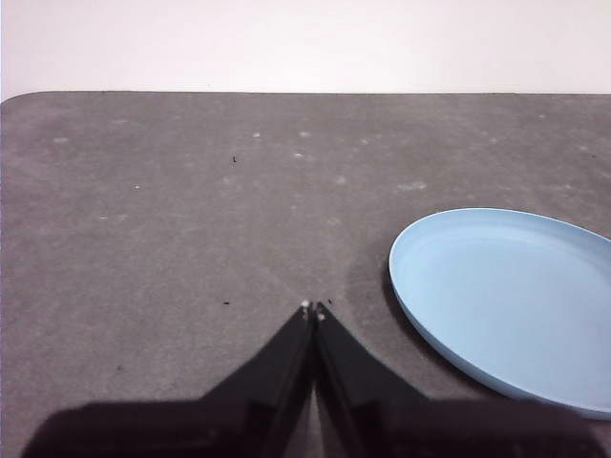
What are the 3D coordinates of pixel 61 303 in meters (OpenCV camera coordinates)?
(-0.170, 0.050, 0.296)

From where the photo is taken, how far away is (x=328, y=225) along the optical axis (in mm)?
399

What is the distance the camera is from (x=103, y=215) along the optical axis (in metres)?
0.39

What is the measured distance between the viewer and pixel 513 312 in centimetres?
30.6

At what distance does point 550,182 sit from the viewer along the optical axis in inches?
19.76

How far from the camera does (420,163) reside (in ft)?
1.74

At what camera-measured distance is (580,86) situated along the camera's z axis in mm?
828

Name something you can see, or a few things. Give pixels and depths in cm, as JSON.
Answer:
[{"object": "plate", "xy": [516, 297], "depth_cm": 32.0}]

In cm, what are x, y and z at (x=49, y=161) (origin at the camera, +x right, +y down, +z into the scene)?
(-29.0, -7.5, 47.9)

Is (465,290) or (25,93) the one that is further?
(25,93)

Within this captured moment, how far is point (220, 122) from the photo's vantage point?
612mm

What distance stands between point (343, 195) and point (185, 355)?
0.24 m

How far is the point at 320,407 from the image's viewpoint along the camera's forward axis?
0.11m

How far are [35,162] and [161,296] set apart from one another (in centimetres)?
28.4

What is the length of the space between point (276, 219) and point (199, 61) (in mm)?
428

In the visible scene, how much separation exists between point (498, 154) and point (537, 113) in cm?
22.3

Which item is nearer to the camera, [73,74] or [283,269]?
[283,269]

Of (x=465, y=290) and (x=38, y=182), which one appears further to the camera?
(x=38, y=182)
